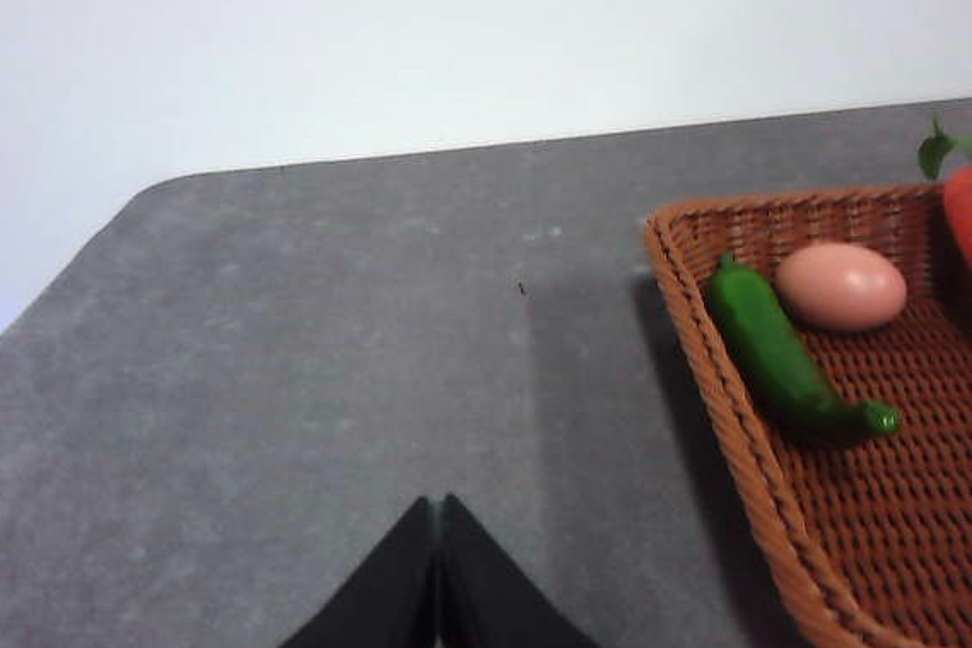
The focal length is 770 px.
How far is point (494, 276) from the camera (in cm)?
51.6
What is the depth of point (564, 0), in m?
0.67
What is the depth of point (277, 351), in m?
0.47
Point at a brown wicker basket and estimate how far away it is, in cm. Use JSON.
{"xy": [863, 527], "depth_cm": 29.0}
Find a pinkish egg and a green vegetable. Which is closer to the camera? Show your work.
Pinkish egg: pixel (844, 288), depth ≈ 37.3 cm
Green vegetable: pixel (784, 377), depth ≈ 33.3 cm
Depths: 33.3 < 37.3
Answer: green vegetable
